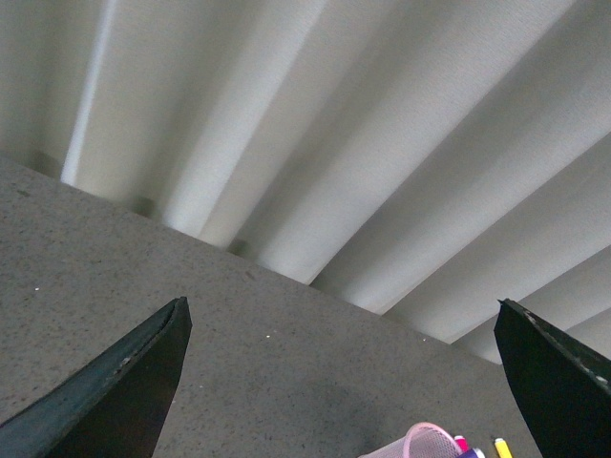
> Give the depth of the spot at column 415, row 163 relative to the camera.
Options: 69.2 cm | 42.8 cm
42.8 cm
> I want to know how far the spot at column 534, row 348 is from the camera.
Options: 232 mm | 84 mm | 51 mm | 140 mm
84 mm
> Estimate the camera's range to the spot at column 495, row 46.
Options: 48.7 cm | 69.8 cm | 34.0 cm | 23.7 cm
34.0 cm
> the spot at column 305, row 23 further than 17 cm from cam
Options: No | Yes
Yes
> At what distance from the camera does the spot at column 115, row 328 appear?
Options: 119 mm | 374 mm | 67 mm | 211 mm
374 mm
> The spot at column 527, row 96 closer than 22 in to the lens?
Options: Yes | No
Yes
